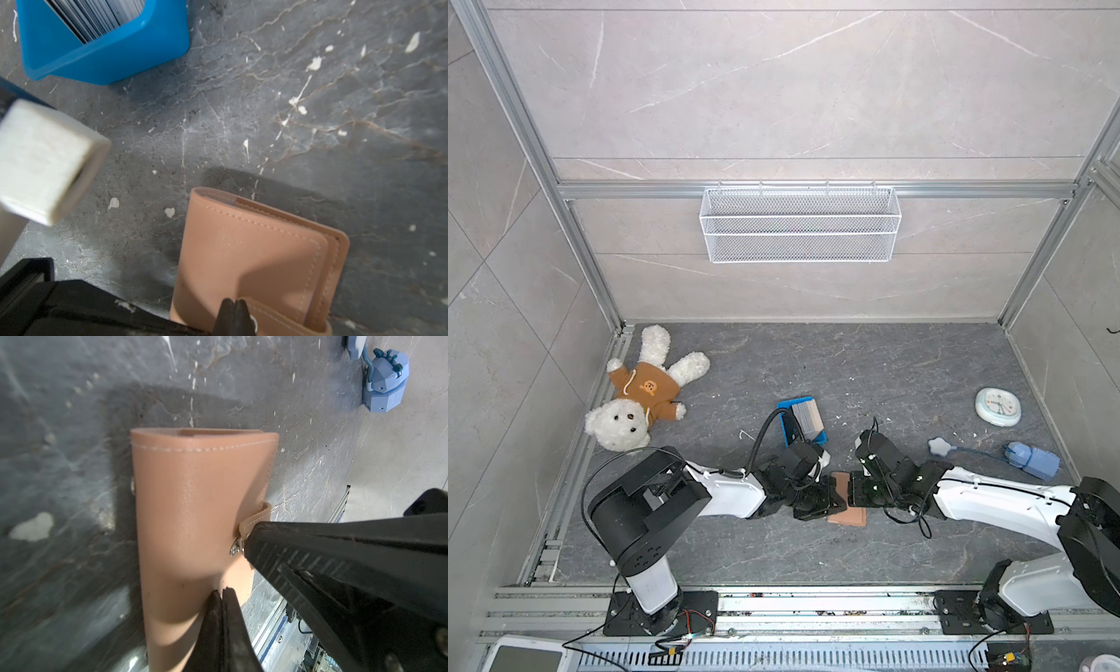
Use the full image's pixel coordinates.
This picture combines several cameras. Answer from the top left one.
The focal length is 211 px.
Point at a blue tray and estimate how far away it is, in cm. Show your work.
Pixel: (109, 62)
Opposite edges: (20, 42), (189, 42)
Span in the image = 189 - 20 = 169 px
Physical span ≈ 9.4 cm
Depth = focal length × physical span / span in the image = 211 × 9.4 / 169 = 11.7 cm
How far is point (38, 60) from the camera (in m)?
0.120
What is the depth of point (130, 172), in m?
0.149
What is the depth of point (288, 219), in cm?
10.7
